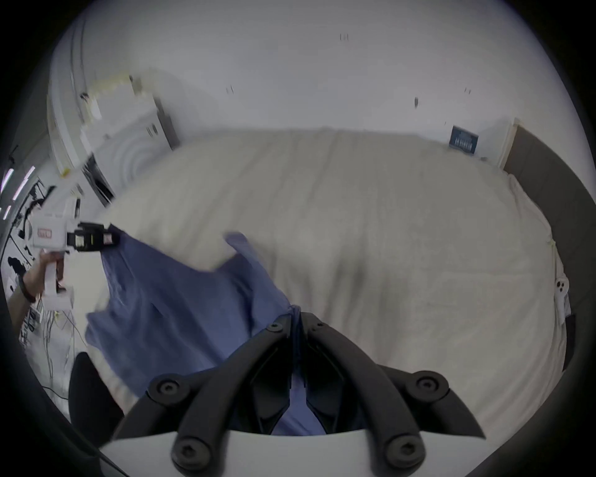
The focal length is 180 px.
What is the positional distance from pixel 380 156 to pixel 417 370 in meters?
0.548

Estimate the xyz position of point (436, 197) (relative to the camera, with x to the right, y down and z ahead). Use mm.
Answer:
(328, -97, 329)

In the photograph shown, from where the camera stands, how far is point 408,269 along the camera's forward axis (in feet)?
0.772

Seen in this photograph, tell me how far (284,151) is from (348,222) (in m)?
0.385

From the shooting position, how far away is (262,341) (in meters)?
0.072

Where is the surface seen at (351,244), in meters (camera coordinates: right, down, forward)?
(0.087, 0.009, 0.278)

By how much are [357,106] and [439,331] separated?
91.3 centimetres

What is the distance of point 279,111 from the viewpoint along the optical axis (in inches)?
30.84

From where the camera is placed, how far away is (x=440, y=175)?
39.1cm

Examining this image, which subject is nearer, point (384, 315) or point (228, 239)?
point (384, 315)

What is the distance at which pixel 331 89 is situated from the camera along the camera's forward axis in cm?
63.4

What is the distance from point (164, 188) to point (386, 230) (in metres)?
0.698

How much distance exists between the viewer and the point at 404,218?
0.301 metres

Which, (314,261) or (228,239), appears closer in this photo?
(314,261)

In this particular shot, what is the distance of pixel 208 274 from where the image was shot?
9.81 inches

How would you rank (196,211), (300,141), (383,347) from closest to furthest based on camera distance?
(383,347), (196,211), (300,141)

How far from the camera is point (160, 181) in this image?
55.8 centimetres

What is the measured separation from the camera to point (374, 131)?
2.265 ft

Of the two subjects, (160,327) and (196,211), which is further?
(196,211)

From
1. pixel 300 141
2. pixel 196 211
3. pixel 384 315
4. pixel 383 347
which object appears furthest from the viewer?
pixel 300 141

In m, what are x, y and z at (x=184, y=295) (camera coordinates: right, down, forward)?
(-0.173, 0.086, 0.226)

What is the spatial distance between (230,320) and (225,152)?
66.1 centimetres

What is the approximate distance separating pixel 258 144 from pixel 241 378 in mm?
740
